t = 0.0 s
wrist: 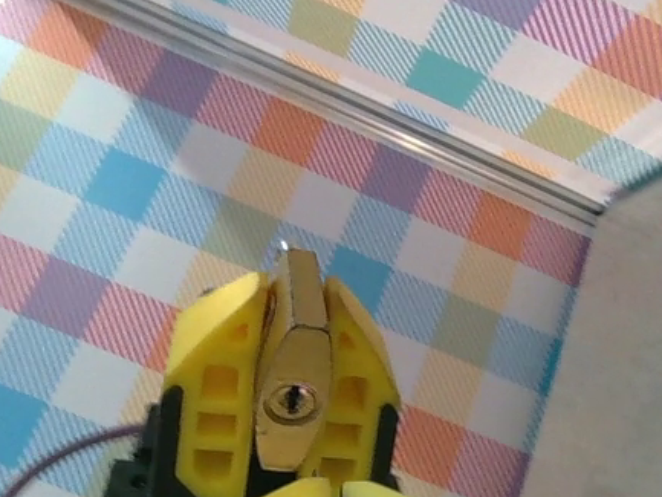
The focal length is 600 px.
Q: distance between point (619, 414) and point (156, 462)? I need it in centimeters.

60.2 cm

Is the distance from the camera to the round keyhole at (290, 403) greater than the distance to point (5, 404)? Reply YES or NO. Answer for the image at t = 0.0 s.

NO

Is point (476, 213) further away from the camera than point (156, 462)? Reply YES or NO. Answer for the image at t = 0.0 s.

YES

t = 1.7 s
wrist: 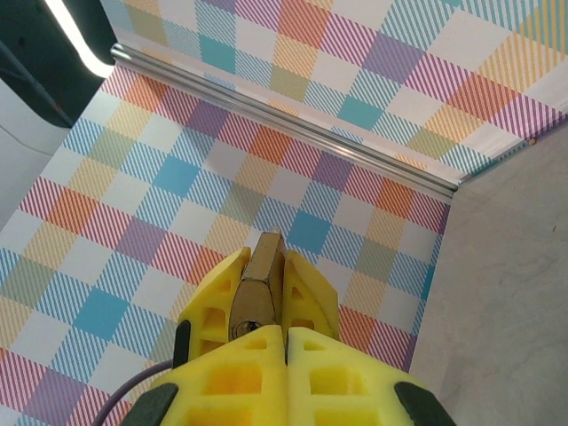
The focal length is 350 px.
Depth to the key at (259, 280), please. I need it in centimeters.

The depth is 11.8 cm.

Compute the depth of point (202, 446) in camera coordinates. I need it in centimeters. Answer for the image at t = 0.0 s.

Approximately 15.7 cm.

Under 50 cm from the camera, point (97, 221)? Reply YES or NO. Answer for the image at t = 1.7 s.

NO

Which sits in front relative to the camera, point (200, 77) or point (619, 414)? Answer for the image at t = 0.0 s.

The nearer one is point (619, 414).

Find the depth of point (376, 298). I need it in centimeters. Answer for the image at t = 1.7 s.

I'd say 81.6 cm.

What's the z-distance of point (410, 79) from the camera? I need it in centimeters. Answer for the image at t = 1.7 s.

That's 65.3 cm.

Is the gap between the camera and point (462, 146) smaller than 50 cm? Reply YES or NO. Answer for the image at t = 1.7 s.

NO

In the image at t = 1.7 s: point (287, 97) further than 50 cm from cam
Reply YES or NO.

YES

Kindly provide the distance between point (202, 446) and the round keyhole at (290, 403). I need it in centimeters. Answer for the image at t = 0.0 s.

roughly 2.9 cm

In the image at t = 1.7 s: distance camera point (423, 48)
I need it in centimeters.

Around 58.3 cm.

